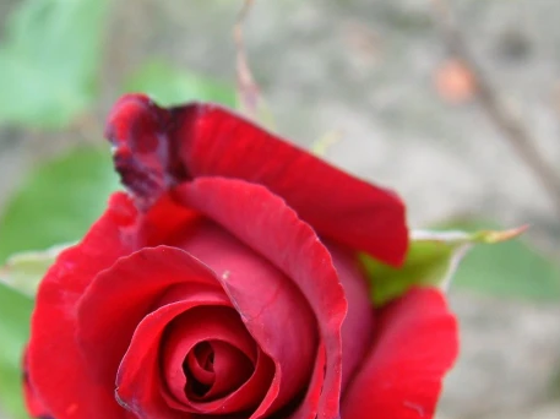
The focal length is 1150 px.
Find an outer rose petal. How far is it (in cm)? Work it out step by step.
Position in the image: (251, 161)
Edges: (109, 117), (406, 227)
Size in pixels = √((406 − 109)² + (227 − 117)²) = 317 px
Physical size ≈ 4.4 cm
Depth = focal length × physical size / size in pixels = 1150 × 4.4 / 317 = 16.0 cm
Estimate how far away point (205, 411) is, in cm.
15.1
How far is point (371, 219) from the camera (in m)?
0.166
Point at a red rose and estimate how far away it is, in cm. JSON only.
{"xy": [230, 348], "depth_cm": 15.4}
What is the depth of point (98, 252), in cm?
15.6
